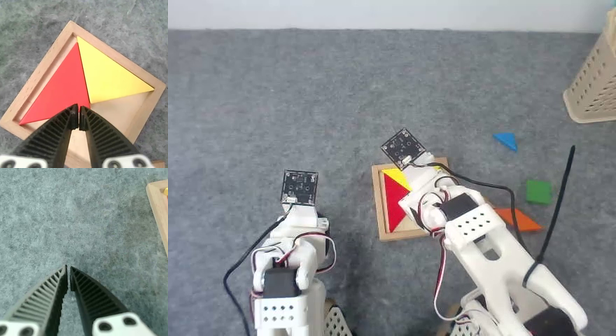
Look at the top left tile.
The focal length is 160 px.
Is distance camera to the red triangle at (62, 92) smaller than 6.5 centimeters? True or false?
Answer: False.
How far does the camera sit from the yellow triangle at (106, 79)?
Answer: 15.9 centimeters.
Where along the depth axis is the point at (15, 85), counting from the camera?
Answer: 15.9 centimeters.
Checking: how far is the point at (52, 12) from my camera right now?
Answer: 16.7 centimeters.
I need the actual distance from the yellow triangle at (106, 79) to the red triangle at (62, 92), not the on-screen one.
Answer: 4.5 centimeters.
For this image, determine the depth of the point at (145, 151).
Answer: 16.8 centimeters.
